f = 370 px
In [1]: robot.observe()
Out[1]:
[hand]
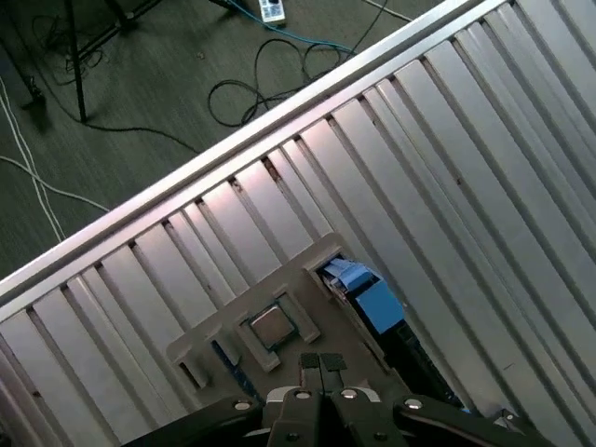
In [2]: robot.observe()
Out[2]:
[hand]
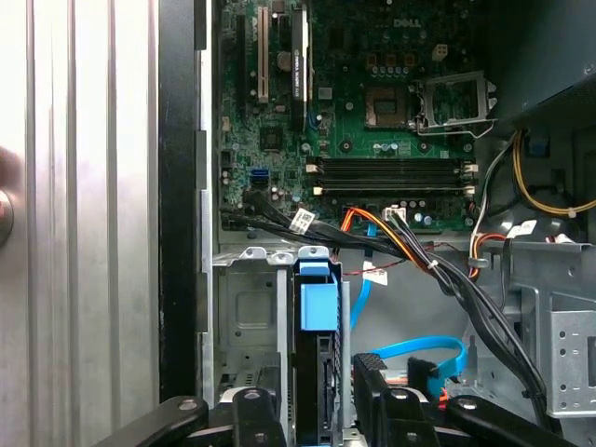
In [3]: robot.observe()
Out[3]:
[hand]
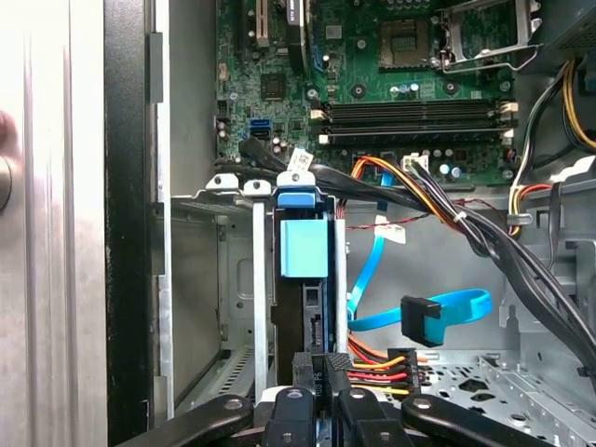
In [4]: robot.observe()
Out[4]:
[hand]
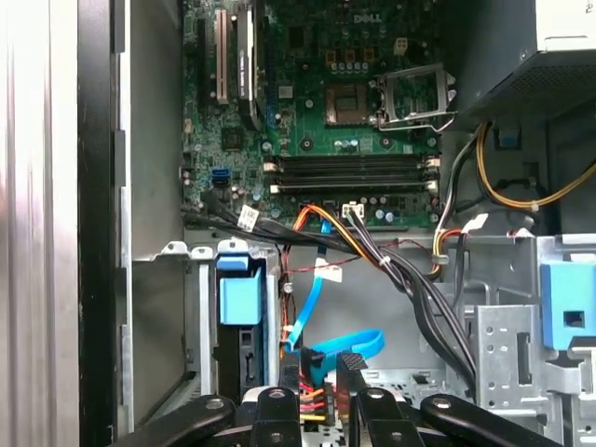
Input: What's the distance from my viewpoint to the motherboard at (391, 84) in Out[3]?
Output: About 30.5 cm
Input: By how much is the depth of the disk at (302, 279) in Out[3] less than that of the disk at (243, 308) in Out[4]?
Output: 3.9 cm
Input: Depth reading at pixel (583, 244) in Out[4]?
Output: About 19.7 cm
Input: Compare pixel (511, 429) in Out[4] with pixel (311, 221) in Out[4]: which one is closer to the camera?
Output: Pixel (511, 429) in Out[4]
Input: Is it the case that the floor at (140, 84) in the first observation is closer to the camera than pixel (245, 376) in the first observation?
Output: No
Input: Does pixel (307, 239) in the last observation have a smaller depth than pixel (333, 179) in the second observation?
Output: Yes
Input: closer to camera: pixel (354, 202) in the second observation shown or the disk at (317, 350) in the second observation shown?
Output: The disk at (317, 350) in the second observation shown
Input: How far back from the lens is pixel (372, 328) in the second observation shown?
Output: About 37.0 cm
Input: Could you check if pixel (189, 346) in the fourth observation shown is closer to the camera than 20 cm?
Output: No
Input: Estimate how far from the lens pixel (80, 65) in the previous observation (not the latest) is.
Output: About 34.6 cm
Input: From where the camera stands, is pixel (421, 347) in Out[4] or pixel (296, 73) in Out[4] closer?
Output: Pixel (421, 347) in Out[4]
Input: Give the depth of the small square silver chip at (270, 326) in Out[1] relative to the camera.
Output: About 35.4 cm
